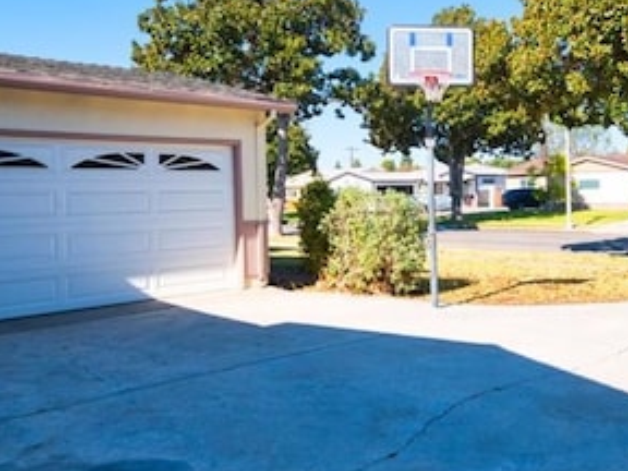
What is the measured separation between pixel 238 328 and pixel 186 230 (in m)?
3.17

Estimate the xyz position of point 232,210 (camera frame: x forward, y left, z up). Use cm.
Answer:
(1218, 122, 40)

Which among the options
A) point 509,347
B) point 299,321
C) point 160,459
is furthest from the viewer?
point 299,321

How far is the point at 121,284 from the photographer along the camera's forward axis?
36.0 feet

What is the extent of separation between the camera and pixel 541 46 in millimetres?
14674

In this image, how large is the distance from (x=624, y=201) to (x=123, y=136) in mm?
47679

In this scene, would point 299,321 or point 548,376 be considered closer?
point 548,376

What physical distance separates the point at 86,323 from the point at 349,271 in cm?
384

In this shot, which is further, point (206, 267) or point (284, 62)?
point (284, 62)

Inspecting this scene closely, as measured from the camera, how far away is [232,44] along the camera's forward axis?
2959 cm

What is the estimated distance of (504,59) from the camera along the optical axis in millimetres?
16877

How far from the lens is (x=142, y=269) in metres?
11.2

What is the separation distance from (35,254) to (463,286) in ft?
20.4

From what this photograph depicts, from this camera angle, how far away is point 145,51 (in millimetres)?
30831

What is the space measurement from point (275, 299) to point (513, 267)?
6.24 metres

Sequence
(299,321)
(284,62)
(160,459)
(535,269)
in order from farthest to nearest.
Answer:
(284,62) → (535,269) → (299,321) → (160,459)

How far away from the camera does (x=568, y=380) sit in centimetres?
588

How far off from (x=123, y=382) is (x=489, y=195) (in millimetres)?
63425

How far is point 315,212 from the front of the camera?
1236 centimetres

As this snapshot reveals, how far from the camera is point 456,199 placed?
129 ft

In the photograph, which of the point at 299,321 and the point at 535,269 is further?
the point at 535,269

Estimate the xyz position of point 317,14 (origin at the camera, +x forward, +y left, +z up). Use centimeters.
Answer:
(3000, -22, 875)

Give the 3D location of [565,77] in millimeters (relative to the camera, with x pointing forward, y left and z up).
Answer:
(14757, -5150, 3259)
